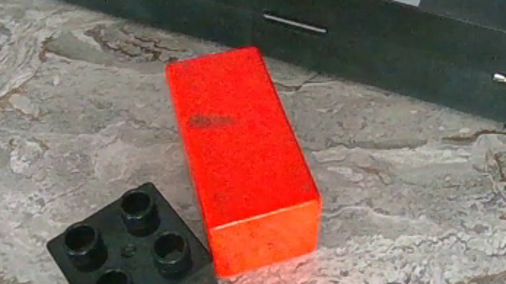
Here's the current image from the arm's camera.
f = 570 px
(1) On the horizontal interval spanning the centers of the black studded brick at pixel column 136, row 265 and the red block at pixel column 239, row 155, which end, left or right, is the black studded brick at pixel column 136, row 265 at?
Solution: Left.
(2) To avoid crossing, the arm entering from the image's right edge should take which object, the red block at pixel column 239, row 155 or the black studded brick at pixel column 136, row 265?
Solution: The red block.
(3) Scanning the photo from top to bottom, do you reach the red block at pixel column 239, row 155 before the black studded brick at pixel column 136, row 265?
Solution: Yes.
